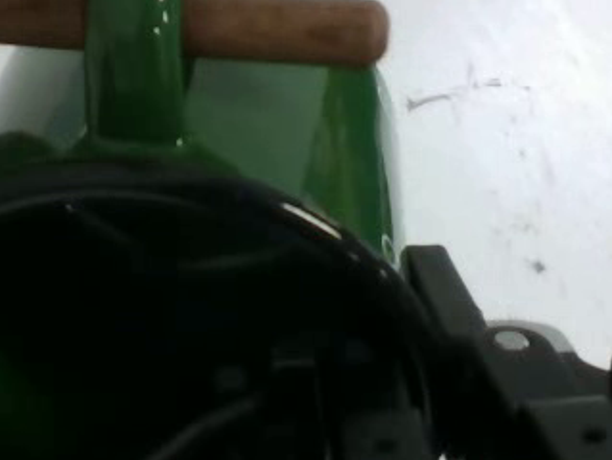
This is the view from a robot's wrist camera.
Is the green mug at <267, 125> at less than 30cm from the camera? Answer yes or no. yes
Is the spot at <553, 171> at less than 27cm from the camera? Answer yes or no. no
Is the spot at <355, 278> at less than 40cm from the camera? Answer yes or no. yes
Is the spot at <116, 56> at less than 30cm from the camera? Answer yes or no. yes
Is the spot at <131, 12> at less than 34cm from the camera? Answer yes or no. yes
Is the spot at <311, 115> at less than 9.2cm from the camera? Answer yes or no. no
